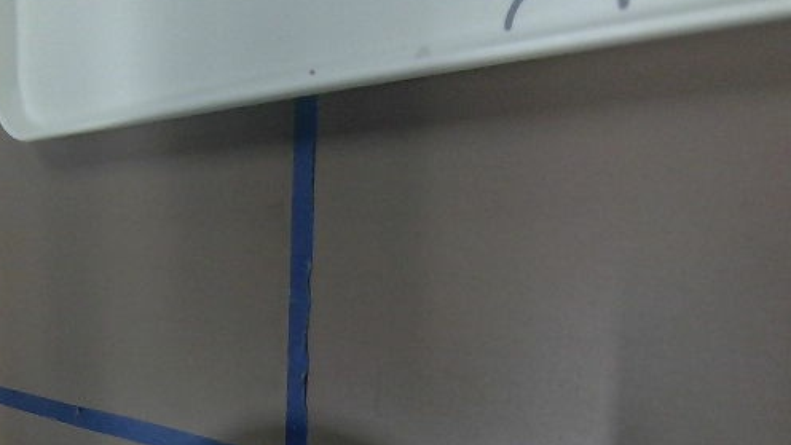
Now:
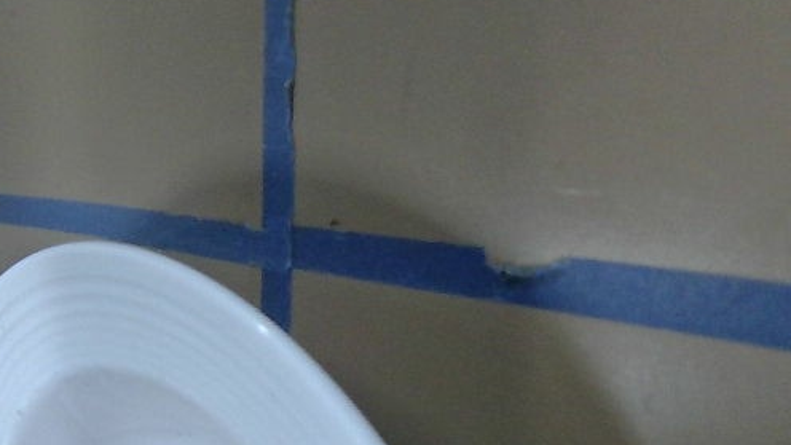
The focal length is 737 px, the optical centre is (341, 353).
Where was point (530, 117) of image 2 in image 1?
[449, 420]
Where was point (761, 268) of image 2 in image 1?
out of view
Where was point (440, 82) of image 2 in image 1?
[397, 391]
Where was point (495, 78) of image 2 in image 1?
[428, 395]
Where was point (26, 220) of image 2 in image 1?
[105, 430]
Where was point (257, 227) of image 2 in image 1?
out of view
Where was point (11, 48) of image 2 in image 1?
[102, 311]
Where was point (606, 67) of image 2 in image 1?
[488, 401]
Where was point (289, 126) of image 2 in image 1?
[304, 400]
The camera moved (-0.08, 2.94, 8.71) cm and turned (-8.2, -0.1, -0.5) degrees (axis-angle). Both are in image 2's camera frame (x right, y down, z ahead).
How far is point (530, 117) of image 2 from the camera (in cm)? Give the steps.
Same point in image 1: (449, 420)
Lens distortion: small
Without the rotation = (449, 420) rotated by (8.2, 0.1, 0.5) degrees = (450, 315)
Shift in y = 315 - 117 = 198 px
Pixels from centre = 315 - 353 = -38 px
Depth = (focal length × move down - pixels from centre × move ahead) / shift = (737 × 2.94 - (-38) × 8.71) / 198 = (2166.78 - (-330.98)) / 198 = 2497.76 / 198 = 12.6 cm
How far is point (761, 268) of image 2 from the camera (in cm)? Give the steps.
Same point in image 1: out of view, so can't triangulate
Estimated depth ≈ 10.7 cm
